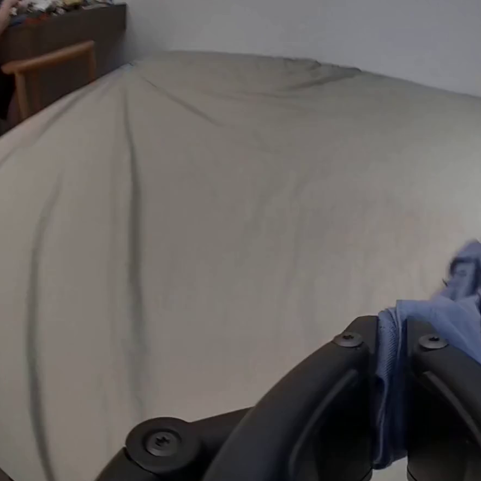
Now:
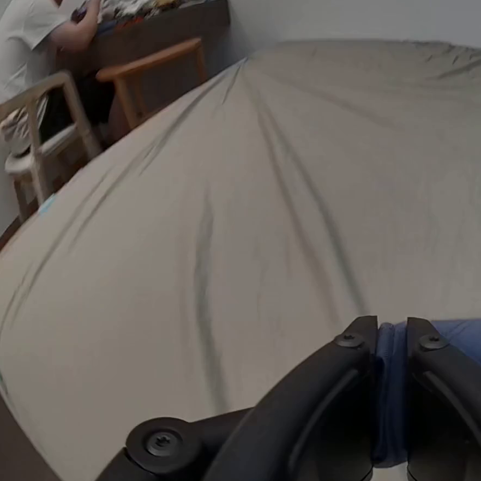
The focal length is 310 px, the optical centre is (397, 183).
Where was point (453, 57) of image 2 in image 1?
[315, 73]
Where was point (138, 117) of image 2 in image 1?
[30, 114]
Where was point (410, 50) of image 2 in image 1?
[276, 65]
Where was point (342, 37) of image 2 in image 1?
[221, 51]
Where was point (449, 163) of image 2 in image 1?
[256, 155]
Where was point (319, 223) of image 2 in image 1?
[132, 194]
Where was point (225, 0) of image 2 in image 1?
[124, 6]
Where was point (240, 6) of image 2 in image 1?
[136, 13]
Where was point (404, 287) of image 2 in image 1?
[175, 241]
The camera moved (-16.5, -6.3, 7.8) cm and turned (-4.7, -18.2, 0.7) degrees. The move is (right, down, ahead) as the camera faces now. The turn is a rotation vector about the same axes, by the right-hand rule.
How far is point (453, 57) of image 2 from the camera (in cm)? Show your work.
Same point in image 1: (315, 73)
Lens distortion: too large to triangulate
Depth: about 104.2 cm
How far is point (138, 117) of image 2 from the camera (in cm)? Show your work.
Same point in image 1: (30, 114)
Lens distortion: too large to triangulate
Depth: about 83.7 cm
